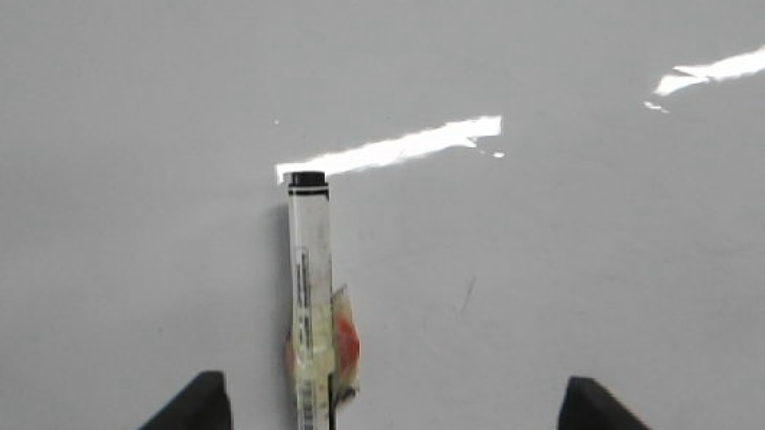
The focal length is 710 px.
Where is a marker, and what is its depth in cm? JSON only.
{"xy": [306, 192], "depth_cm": 26.3}
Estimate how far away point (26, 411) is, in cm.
27.1
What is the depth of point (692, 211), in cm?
32.8
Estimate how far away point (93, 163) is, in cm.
27.0
